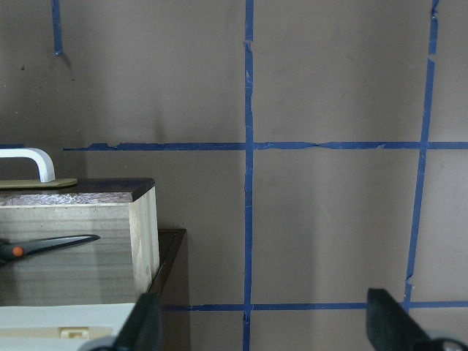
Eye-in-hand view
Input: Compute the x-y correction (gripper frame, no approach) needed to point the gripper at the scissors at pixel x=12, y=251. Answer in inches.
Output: 9.1 inches left, 1.4 inches down.
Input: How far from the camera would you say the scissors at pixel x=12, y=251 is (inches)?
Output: 13.0 inches.
